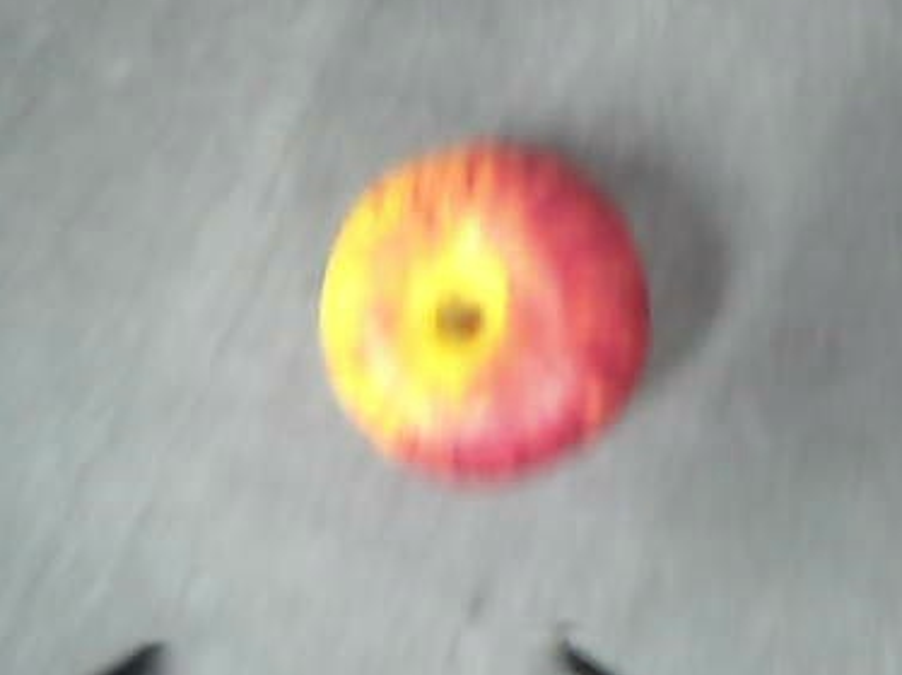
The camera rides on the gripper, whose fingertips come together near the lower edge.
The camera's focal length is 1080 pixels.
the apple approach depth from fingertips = 10.6 cm.
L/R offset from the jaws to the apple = Right 2.6 cm.
